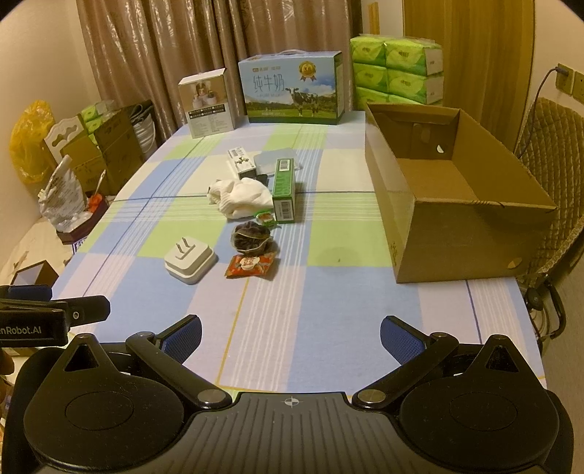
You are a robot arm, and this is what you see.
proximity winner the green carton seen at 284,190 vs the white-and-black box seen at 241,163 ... the green carton
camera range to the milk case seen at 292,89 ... 65 cm
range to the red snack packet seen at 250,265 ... 36 cm
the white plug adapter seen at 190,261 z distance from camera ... 36 cm
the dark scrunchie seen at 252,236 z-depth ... 36 cm
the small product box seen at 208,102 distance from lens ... 66 cm
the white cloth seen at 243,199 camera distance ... 43 cm
